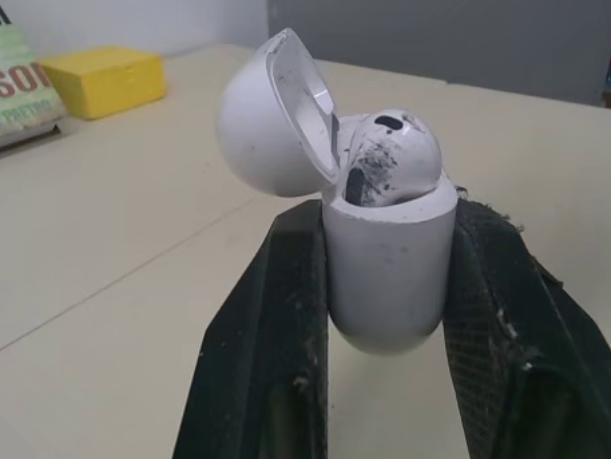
In a frame centered on the lid with image x pointing right, is the x coordinate of the earbud near (396, 155) negative or positive? positive
If a pointer landed on the lid when it was meant for the earbud near (396, 155), which direction would correct it, left or right? right
